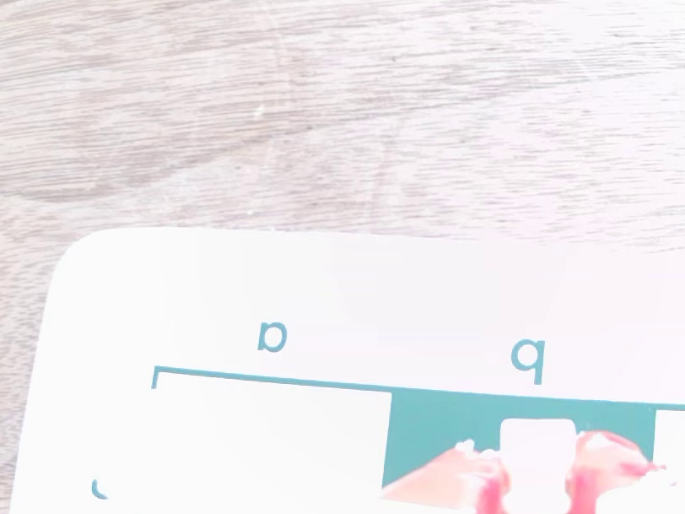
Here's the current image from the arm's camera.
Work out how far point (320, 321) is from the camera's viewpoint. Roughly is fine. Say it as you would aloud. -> One hundred fifty-four millimetres
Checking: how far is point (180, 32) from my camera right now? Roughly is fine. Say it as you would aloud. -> One hundred eighty millimetres
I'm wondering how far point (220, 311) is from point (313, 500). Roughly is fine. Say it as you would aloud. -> Thirty-three millimetres
